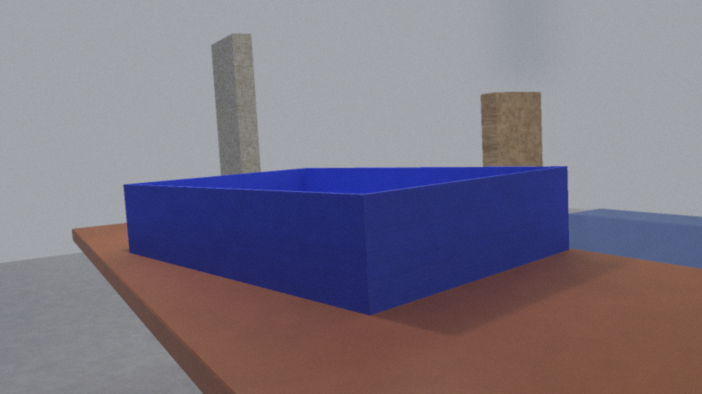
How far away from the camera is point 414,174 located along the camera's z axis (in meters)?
1.044

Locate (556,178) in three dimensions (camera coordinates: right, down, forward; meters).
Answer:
(0.283, -0.026, 0.820)

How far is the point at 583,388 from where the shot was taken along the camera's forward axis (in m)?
0.395

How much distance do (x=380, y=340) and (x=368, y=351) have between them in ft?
0.089

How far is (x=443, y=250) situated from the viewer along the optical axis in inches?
25.93

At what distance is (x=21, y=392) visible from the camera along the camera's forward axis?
205.0cm

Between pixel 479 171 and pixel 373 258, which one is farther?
pixel 479 171

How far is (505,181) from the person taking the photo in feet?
2.415

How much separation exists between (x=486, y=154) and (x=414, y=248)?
194.9cm

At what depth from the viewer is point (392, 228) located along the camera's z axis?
0.602m

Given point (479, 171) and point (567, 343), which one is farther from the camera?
point (479, 171)

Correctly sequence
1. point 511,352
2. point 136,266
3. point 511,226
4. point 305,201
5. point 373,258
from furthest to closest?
1. point 136,266
2. point 511,226
3. point 305,201
4. point 373,258
5. point 511,352

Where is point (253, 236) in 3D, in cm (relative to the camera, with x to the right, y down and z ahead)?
(-12.0, 4.9, 72.6)

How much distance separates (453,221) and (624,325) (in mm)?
214

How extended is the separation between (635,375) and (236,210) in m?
0.491

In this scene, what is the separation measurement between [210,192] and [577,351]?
1.675 ft

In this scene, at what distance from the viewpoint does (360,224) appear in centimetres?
58.0

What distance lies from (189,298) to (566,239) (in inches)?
20.55

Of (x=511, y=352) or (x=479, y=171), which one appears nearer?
(x=511, y=352)

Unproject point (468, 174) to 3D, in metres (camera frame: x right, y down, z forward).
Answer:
(0.190, -0.037, 0.959)

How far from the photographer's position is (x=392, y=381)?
0.423 metres

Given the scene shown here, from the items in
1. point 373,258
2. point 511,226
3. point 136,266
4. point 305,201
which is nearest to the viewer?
point 373,258

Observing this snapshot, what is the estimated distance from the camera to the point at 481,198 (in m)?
0.704
